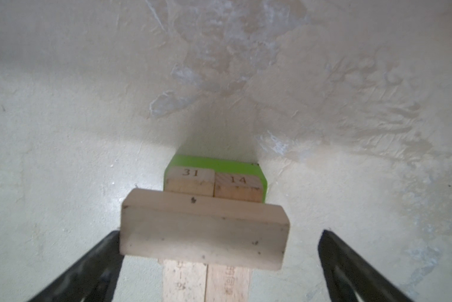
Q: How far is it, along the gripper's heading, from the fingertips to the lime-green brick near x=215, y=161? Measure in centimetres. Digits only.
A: 5.2
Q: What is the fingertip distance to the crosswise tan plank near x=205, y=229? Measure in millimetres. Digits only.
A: 12
